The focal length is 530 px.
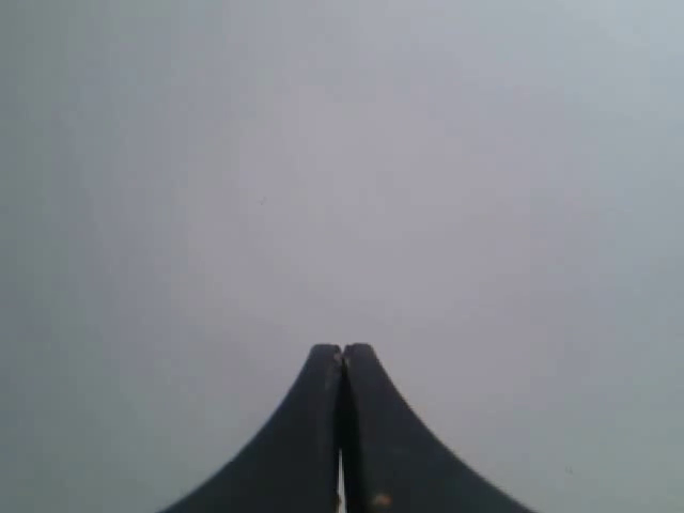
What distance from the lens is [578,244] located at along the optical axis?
1.933ft

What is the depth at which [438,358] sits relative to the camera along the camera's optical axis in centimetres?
61.5

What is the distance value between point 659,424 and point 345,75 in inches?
21.13

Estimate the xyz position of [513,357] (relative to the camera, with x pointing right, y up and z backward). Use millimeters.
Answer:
(200, -141, -611)

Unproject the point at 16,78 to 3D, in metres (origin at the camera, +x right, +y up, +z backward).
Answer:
(-0.360, 0.174, -0.591)

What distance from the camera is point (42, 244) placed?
0.615 m

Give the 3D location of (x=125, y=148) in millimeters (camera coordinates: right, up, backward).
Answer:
(-241, 98, -596)

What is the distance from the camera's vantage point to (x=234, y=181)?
59.6cm

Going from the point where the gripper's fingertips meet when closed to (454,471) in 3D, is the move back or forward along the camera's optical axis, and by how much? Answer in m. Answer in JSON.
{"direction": "back", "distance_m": 0.049}

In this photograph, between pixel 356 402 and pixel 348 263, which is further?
pixel 348 263

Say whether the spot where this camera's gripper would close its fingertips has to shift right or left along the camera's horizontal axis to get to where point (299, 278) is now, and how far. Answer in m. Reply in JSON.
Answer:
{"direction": "left", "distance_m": 0.047}

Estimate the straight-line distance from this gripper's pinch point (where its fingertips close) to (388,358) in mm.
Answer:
512

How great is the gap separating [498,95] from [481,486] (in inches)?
22.13

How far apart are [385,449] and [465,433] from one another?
602 millimetres

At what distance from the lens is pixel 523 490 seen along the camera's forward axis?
0.630m

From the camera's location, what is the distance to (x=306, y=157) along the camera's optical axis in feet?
1.936

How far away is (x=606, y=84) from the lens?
56.8cm

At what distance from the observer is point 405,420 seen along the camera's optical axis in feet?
0.283

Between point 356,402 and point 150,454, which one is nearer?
point 356,402

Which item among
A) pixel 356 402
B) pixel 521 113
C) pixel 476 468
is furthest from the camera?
pixel 476 468

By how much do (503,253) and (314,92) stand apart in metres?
0.277

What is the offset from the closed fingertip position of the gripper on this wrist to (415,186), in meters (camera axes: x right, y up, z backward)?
(0.084, 0.086, -0.470)

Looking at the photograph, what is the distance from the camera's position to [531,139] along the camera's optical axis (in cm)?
57.8

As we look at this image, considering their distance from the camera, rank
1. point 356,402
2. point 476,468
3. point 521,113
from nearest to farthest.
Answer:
1. point 356,402
2. point 521,113
3. point 476,468

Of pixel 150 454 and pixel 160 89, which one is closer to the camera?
pixel 160 89

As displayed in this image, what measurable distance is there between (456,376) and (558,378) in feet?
0.379

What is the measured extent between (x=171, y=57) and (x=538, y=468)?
63.0 centimetres
